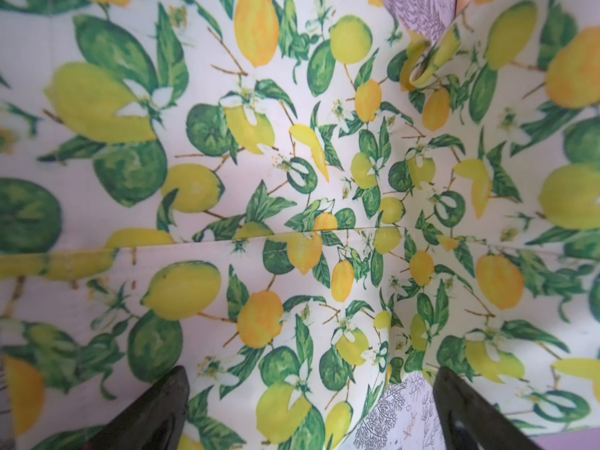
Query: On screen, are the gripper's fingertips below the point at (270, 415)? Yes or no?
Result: no
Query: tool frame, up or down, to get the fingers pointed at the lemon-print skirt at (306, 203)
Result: up
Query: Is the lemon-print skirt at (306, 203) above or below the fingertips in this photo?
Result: above
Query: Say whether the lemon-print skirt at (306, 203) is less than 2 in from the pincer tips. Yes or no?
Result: no
